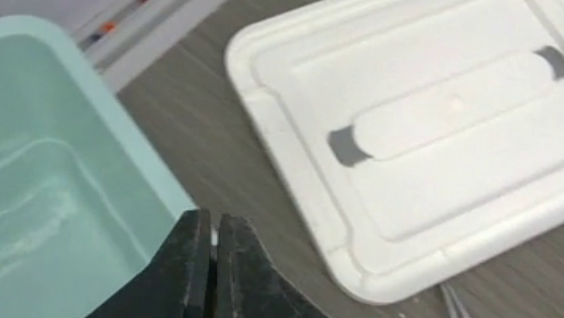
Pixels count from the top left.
Q1. Given the spot at (83, 301) and the spot at (181, 19), return the one closer to the camera.
A1. spot at (83, 301)

Q2. What's the range from the camera to the spot at (59, 121)? Report lengths in millimetres.
A2. 383

Q3. Could you work out the distance between the spot at (27, 298) and the spot at (133, 261)? Report lengths in millimetres.
A3. 68

Q4. From the spot at (450, 184), how far is the spot at (83, 301)? Report lengths in millimetres.
A4. 257

